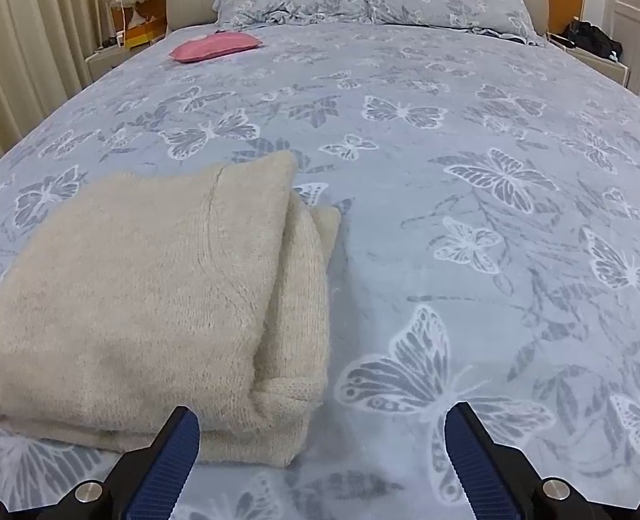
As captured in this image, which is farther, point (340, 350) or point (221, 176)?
point (221, 176)

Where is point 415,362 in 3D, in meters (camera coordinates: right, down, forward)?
(0.062, 0.065, 0.242)

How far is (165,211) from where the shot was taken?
27.5cm

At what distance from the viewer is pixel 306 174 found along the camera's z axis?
0.42 meters

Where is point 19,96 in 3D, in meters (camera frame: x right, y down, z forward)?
(-1.255, -0.751, 1.188)

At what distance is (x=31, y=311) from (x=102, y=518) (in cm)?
19.8

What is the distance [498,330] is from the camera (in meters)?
0.26

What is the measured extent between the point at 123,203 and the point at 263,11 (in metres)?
1.35

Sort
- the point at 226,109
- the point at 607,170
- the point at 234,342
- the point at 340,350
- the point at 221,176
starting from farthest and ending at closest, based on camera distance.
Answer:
the point at 226,109, the point at 607,170, the point at 221,176, the point at 340,350, the point at 234,342

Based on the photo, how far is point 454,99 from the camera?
0.61 metres

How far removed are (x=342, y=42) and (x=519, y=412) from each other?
3.407 feet

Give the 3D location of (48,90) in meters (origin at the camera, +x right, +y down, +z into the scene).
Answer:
(-1.239, -0.834, 1.370)

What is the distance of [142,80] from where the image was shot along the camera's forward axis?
854 mm

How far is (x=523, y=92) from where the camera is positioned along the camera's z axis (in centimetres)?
67.7

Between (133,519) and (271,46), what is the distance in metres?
1.14

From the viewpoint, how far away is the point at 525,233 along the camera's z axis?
0.34 meters

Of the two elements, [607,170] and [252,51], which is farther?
[252,51]

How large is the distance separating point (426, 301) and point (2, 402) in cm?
30.4

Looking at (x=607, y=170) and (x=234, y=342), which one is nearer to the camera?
(x=234, y=342)

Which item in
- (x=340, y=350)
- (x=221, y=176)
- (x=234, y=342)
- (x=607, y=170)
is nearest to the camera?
(x=234, y=342)

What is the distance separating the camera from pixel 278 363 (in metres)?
0.18

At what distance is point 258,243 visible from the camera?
0.24m

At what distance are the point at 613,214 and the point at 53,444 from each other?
1.914 ft
